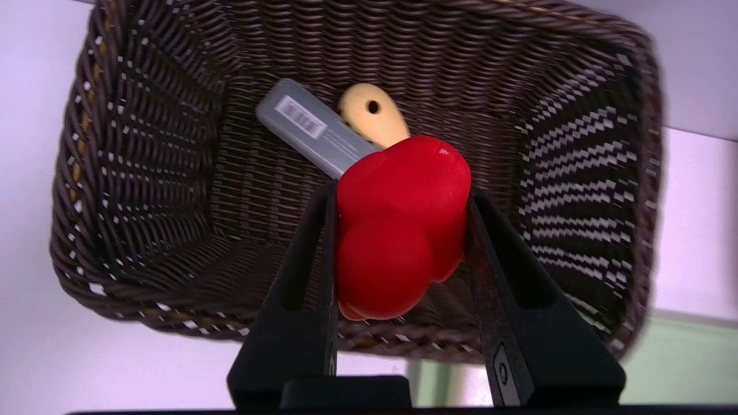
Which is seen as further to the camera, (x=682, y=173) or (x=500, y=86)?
(x=682, y=173)

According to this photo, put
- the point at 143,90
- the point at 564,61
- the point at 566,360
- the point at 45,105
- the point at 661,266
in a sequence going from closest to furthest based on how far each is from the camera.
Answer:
the point at 566,360, the point at 143,90, the point at 564,61, the point at 45,105, the point at 661,266

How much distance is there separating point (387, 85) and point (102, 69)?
0.599ft

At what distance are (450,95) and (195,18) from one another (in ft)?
0.605

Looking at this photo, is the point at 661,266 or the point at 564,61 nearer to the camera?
the point at 564,61

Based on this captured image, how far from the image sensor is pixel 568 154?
10.23 inches

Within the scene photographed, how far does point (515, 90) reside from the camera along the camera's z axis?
278 millimetres

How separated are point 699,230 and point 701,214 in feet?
0.050

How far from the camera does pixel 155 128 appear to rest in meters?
0.214

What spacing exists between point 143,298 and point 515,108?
282 millimetres

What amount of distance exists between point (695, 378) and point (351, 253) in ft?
1.179

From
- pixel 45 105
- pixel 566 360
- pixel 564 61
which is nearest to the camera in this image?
pixel 566 360

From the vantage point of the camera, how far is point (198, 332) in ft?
0.556

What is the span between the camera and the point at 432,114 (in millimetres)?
299

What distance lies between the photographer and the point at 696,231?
324 mm

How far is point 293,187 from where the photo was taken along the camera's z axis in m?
0.277

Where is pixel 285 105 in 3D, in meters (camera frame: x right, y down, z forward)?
(-0.057, -0.071, 0.267)

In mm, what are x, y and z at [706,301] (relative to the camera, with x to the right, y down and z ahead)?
(287, 82, 310)

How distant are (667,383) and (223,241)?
0.362 metres

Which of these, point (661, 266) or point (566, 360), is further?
point (661, 266)

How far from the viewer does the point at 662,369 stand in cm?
29.6

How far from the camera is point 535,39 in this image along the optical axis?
0.227 meters

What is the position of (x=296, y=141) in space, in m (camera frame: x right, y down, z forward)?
(-0.050, -0.045, 0.267)
